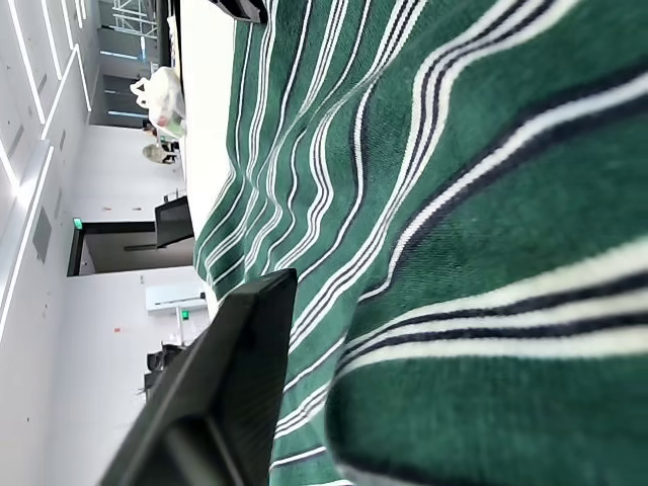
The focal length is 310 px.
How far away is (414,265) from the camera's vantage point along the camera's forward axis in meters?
0.081

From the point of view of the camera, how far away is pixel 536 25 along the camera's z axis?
0.069 m

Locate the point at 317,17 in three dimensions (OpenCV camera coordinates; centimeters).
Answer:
(-0.8, -12.0, 15.2)

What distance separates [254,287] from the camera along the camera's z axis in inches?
3.13

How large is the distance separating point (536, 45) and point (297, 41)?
14.2cm

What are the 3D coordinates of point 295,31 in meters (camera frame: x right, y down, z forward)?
(-0.021, -0.127, 0.172)

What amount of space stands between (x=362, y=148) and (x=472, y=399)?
88mm

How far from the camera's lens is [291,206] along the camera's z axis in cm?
18.6

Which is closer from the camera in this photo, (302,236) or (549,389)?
(549,389)

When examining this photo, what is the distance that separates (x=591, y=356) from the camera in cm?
6.4

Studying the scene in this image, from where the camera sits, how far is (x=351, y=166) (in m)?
0.122

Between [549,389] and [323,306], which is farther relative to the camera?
[323,306]

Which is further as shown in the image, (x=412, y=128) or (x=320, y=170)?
(x=320, y=170)

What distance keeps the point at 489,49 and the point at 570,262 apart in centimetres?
5.5

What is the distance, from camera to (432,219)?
0.078 meters

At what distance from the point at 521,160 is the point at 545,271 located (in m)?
0.026

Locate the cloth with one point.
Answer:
[455,204]

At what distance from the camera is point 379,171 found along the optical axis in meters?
0.108
